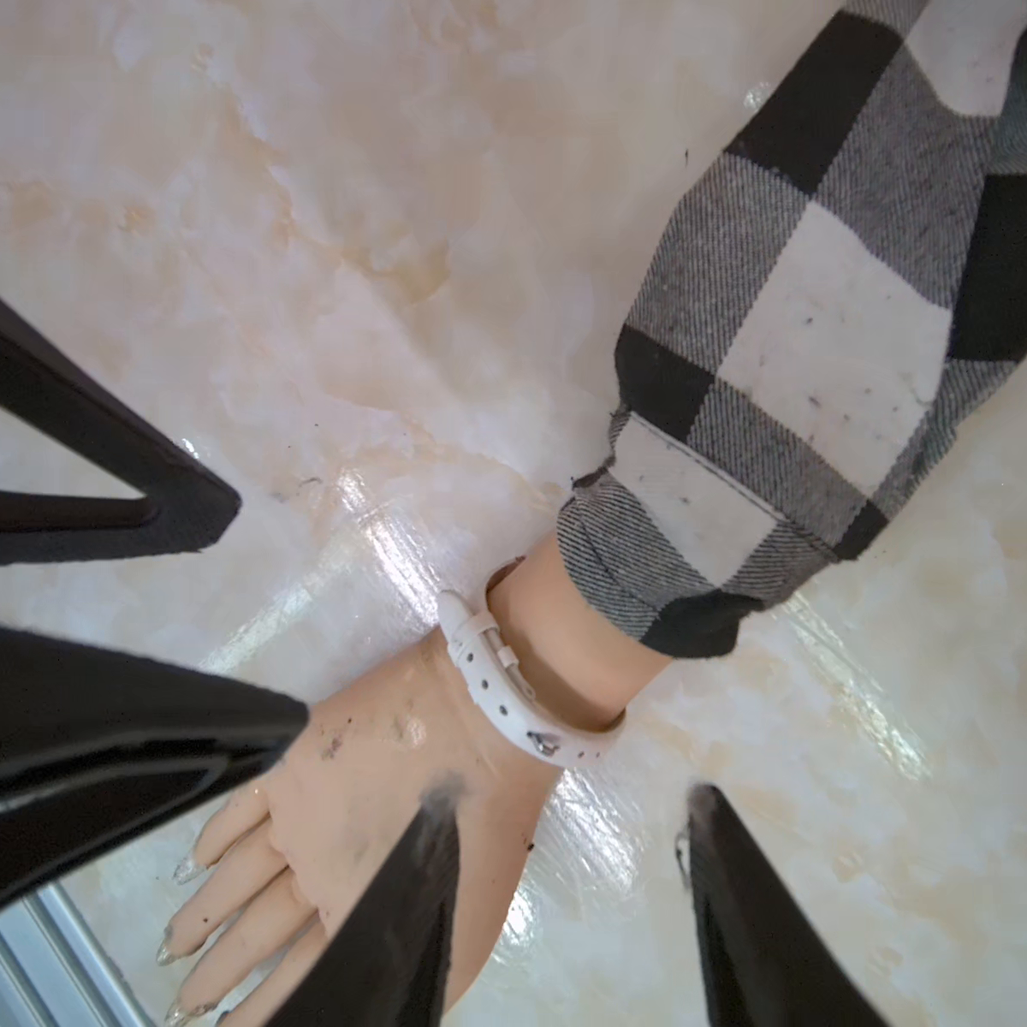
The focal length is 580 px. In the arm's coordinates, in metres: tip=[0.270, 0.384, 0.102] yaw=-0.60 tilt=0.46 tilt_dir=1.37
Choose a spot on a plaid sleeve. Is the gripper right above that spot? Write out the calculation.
Plaid sleeve: pixel (880, 244)
Where the gripper would land: (603, 705)
Error right in the image ≈ 0.057 m
Error up in the image ≈ 0.099 m
Image right, in the arm's axes = (cos(yaw), sin(yaw)) = (cos(-0.60), sin(-0.60)) = (0.825, -0.565)
Image up, in the arm's axes = (-sin(yaw), cos(yaw)) = (0.565, 0.825)
Move = error right · image right + error up · image up = 0.057 · (0.825, -0.565) + 0.099 · (0.565, 0.825) = (0.103, 0.049) m
Target = tip + move = (0.270, 0.384) + (0.103, 0.049) = (0.373, 0.433) m
Length of the move = √(0.103² + 0.049²) = 0.114 m
Lined up (within 0.02 m)? 0.114 ≥ 0.02, so no
